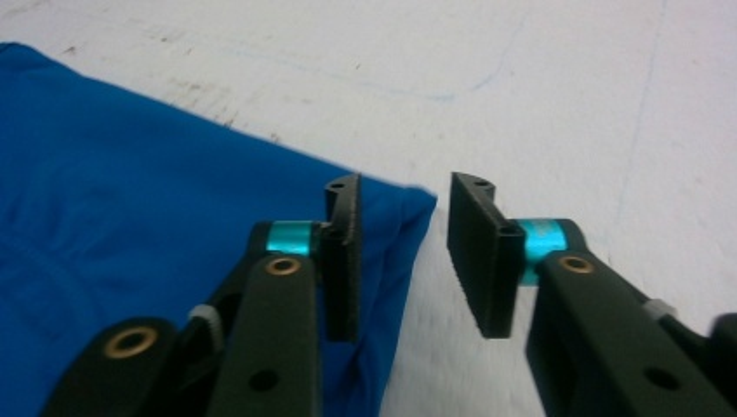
Quick one: depth of the spot at (475, 273)? [cm] Leave out the unit.
=> 9.0
Range to the spot at (127, 195)? [cm] Leave out the unit.
=> 17.8
How distant is the spot at (475, 273) from the spot at (339, 160)? [cm] Leave out the unit.
=> 10.7
